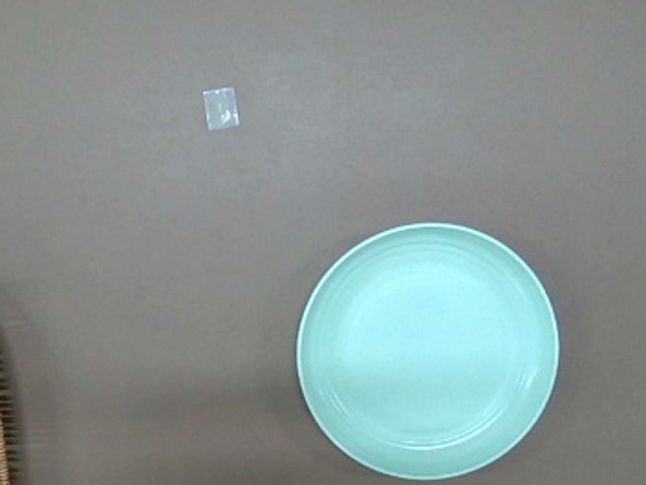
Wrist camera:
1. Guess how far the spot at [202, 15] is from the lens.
55.2 cm
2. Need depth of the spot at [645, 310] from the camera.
56.7 cm
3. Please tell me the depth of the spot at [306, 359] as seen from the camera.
53.7 cm
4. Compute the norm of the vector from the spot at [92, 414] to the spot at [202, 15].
32.5 cm
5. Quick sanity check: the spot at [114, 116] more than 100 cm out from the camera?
No
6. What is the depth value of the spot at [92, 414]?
55.4 cm
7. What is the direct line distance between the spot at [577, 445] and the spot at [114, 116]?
44.8 cm
